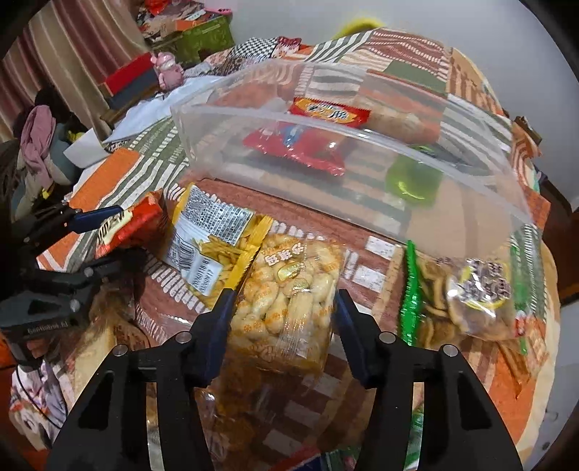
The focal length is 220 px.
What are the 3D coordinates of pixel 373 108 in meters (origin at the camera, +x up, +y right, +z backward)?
(0.161, 0.110, -0.221)

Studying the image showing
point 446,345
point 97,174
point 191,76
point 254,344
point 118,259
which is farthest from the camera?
point 191,76

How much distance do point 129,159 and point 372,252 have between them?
30.4cm

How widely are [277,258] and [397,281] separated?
8.2 cm

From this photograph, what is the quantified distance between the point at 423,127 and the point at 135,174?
35.0 centimetres

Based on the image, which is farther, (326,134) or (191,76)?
(191,76)

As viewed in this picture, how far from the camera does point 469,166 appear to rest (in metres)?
0.19

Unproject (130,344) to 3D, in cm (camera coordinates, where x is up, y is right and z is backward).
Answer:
(-6.8, -10.1, -11.1)

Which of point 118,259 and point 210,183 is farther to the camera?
point 210,183

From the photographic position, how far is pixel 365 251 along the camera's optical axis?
14.6 centimetres

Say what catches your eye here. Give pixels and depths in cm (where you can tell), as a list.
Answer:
- yellow-edged packet [214,239]: 13.5 cm
- clear puffed-snack bag [290,297]

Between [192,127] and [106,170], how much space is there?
211 millimetres

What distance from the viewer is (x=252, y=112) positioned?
0.378 ft

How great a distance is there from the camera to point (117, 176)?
224 mm

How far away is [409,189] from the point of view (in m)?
0.11

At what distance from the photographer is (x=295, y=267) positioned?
0.12 metres

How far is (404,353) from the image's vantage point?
6.3 cm

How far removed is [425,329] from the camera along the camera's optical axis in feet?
0.34
